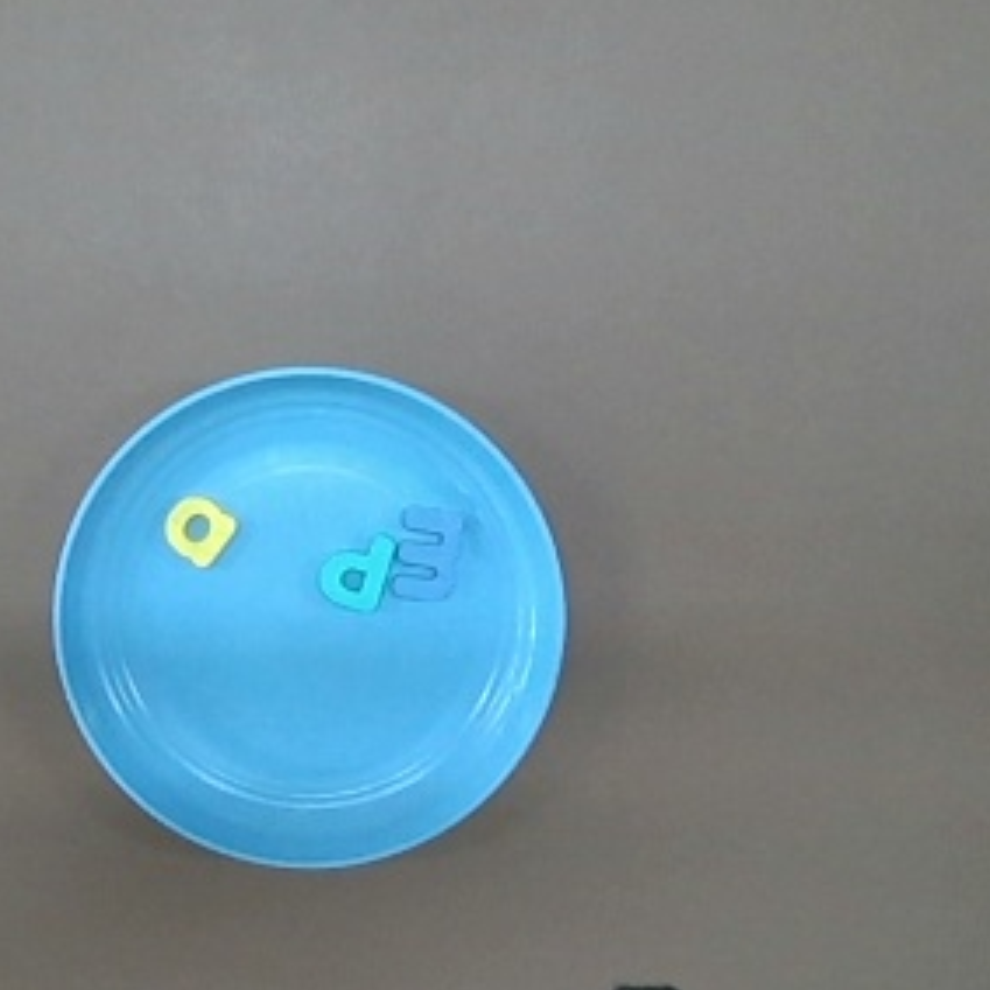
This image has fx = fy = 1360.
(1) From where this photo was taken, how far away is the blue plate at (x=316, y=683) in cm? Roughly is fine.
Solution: 55 cm
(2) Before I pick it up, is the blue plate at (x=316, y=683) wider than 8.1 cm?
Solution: yes
